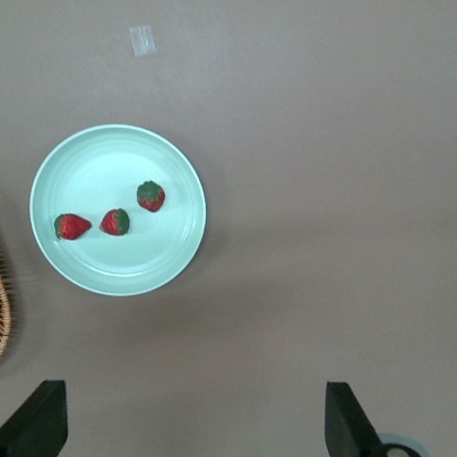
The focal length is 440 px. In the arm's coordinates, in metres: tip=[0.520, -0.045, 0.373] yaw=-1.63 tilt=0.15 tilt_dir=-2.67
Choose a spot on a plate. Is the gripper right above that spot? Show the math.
Plate: pixel (103, 165)
Where the gripper would land: (193, 212)
Offset right in the picture: about -0.102 m
Offset up in the picture: about 0.057 m
Picture right, in the arm's axes = (cos(yaw), sin(yaw)) = (cos(-1.63), sin(-1.63)) = (-0.059, -0.998)
Picture up, in the arm's axes = (-sin(yaw), cos(yaw)) = (0.998, -0.059)
Move = offset right * picture right + offset up * picture up = -0.102 * (-0.059, -0.998) + 0.057 * (0.998, -0.059) = (0.063, 0.098) m
Target = tip + move = (0.520, -0.045) + (0.063, 0.098) = (0.583, 0.053) m
Length of the move = sqrt(0.063^2 + 0.098^2) = 0.117 m
Lined up (within 0.02 m)? 0.117 >= 0.02, so no
